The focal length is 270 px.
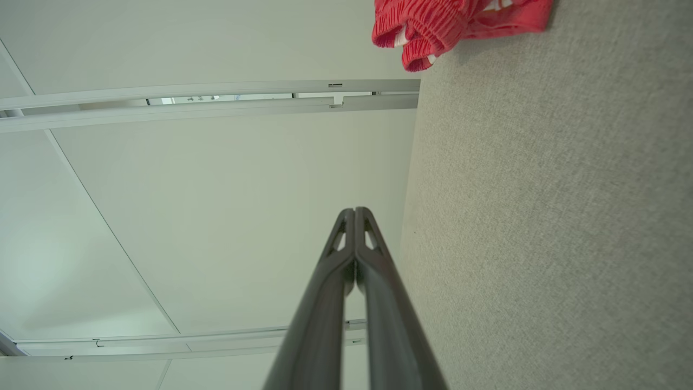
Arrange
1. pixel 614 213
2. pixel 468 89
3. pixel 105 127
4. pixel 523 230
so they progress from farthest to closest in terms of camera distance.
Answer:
pixel 105 127 > pixel 468 89 > pixel 523 230 > pixel 614 213

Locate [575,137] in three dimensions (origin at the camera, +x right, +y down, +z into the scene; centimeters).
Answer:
(12.4, -3.1, 14.3)

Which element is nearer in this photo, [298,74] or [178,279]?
[298,74]

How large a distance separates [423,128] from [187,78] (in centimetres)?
57.4

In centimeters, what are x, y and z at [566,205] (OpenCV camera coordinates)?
(12.5, 0.6, 15.1)

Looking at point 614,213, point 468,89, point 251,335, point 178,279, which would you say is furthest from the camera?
point 251,335

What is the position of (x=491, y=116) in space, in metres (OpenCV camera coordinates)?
(0.114, -0.061, 0.212)

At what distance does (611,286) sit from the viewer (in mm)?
130

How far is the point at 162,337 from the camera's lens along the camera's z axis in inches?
47.29

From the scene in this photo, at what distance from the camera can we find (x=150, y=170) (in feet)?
2.44

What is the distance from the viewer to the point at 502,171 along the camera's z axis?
204mm

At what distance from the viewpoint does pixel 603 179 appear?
0.13 meters

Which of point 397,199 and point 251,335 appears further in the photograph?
point 251,335

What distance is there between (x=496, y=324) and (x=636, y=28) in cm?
21.5

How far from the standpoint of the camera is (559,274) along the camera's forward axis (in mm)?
160

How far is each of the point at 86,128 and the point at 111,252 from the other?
45.7cm

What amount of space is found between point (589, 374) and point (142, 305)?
1.39 metres

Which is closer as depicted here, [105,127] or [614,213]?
[614,213]

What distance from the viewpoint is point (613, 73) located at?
12.0 centimetres

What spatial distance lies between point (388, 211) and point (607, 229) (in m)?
0.78

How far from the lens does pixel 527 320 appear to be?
0.617 feet

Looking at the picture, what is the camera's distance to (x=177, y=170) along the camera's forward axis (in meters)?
0.75

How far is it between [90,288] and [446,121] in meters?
1.35
